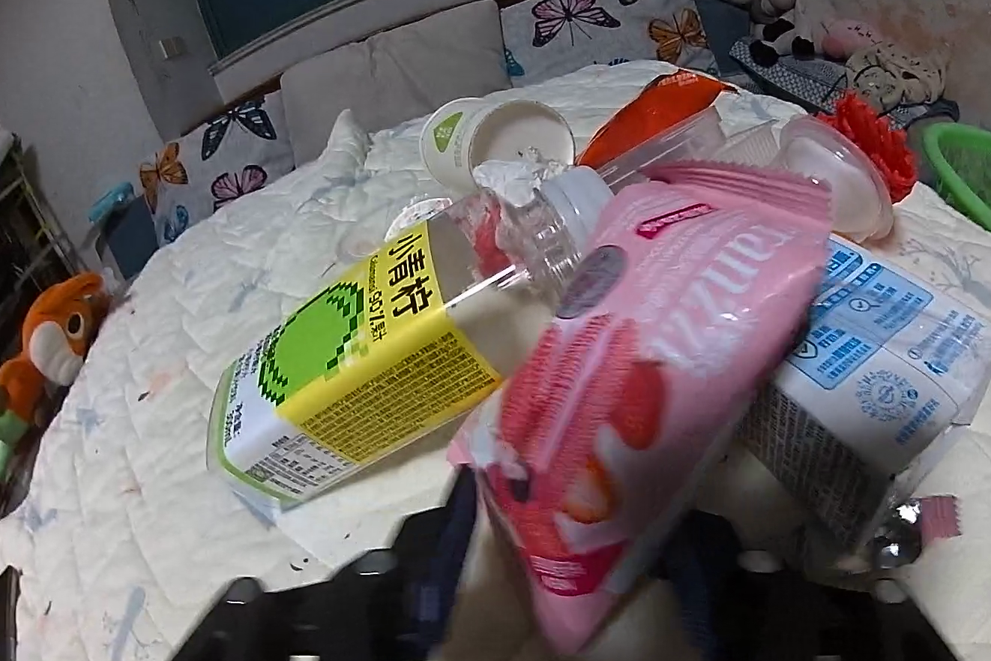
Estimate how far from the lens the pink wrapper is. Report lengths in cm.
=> 8.5
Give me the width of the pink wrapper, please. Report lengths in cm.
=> 4.5
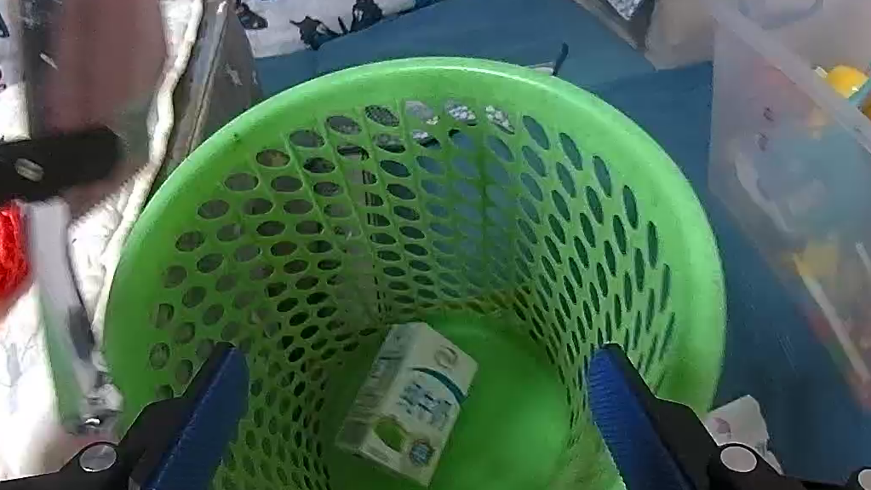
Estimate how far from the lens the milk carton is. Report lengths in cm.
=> 36.5
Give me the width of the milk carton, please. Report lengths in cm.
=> 7.5
